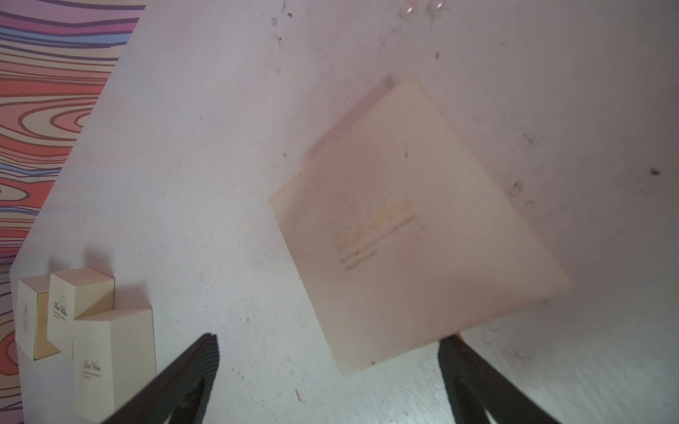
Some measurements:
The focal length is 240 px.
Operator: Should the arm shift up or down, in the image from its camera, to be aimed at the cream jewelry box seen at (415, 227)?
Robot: up
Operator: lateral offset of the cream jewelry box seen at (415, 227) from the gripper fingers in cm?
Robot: 3.5 right
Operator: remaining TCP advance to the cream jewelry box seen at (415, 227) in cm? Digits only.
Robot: 2.3
